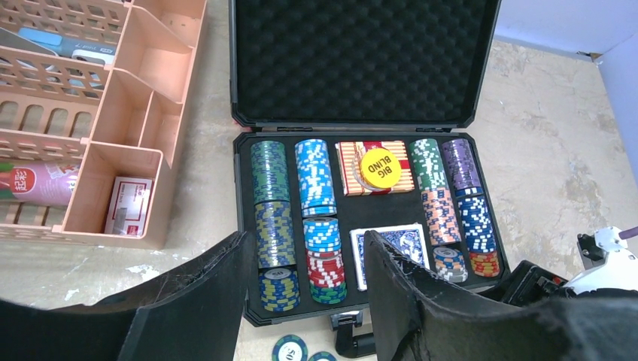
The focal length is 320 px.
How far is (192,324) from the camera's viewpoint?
7.9cm

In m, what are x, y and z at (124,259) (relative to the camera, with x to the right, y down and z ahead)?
(-0.214, 0.082, 0.344)

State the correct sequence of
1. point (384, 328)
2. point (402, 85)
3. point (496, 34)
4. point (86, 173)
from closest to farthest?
point (384, 328), point (86, 173), point (402, 85), point (496, 34)

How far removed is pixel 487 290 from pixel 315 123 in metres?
0.291

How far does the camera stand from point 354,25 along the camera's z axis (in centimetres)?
38.1

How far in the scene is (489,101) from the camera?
567 millimetres

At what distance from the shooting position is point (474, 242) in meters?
0.400

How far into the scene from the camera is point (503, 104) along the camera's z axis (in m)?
0.575

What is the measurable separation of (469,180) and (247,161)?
27.9 centimetres

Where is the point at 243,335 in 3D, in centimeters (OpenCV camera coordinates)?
(-8.8, 16.7, 35.2)

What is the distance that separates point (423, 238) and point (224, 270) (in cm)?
31.8

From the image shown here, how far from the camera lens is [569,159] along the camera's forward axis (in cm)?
57.9

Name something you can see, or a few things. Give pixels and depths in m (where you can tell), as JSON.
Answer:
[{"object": "file organiser", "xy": [113, 113], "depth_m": 0.325}, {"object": "case", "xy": [240, 180], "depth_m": 0.350}, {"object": "card deck", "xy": [399, 241]}, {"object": "lid", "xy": [362, 60], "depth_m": 0.400}]

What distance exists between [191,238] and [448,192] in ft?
1.026

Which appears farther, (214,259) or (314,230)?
(314,230)

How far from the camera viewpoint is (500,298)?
36.8cm

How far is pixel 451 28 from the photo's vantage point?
1.366 feet

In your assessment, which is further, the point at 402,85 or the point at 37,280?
the point at 402,85
